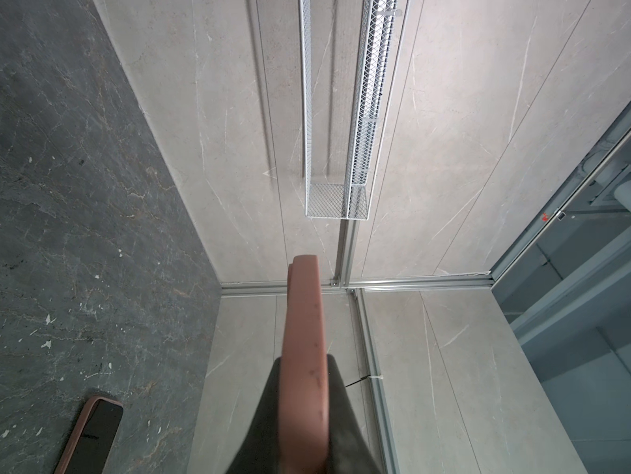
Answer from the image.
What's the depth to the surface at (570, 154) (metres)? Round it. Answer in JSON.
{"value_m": 0.62}
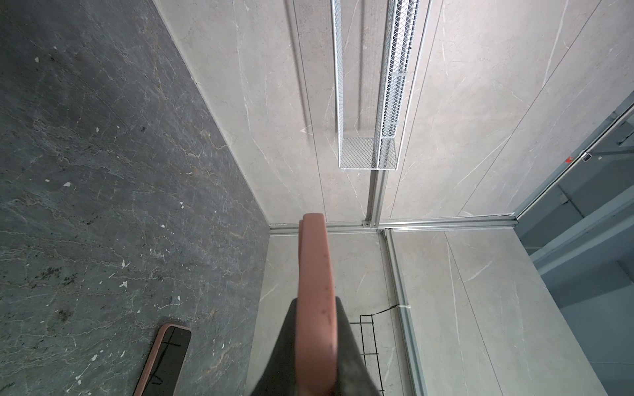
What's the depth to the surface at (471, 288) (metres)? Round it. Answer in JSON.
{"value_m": 0.74}
